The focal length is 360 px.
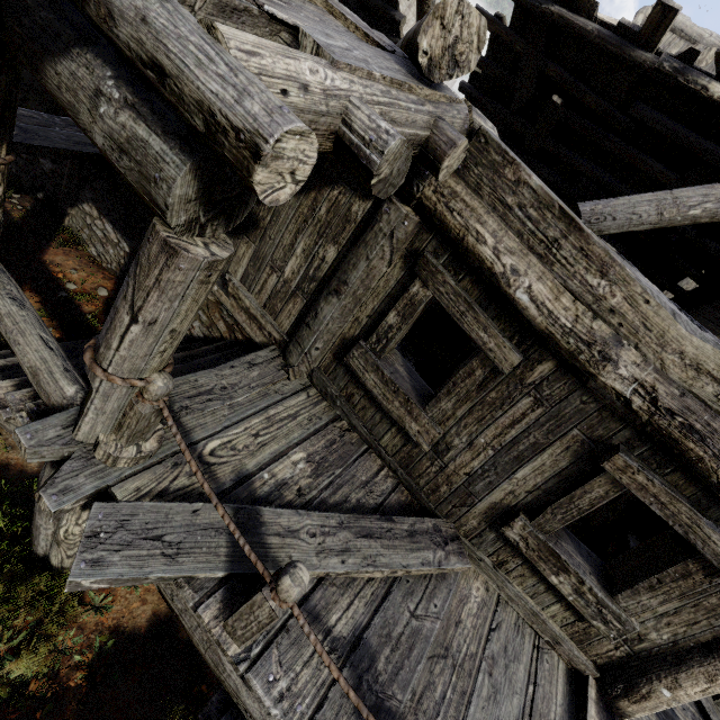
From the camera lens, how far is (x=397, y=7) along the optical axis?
31.7 feet

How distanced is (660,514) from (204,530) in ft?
11.8

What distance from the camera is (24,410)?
2828 millimetres

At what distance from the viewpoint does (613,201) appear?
4570 mm

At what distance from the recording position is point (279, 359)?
14.2 ft

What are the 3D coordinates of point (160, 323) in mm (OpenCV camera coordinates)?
(-1187, -217, 2141)

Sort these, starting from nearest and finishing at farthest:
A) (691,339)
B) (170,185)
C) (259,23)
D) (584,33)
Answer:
(170,185)
(259,23)
(691,339)
(584,33)

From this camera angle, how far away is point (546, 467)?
341 centimetres

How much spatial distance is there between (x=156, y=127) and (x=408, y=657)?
3969 mm

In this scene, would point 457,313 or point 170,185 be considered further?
point 457,313

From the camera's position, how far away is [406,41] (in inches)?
126

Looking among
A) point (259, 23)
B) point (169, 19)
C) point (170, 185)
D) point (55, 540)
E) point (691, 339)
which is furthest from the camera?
point (55, 540)

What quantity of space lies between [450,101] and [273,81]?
1.93 m

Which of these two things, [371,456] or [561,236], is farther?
[371,456]

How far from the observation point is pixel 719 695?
4.74m

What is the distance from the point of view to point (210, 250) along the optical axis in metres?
2.04

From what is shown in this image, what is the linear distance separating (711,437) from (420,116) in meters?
3.16

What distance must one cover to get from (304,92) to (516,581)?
15.2ft

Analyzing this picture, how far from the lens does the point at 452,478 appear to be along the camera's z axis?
12.7 ft

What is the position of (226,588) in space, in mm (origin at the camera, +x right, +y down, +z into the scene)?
(-949, 1630, 2562)

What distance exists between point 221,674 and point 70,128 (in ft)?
21.6

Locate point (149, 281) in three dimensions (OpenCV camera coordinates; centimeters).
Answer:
(-117, -43, 200)

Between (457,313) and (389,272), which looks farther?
(389,272)
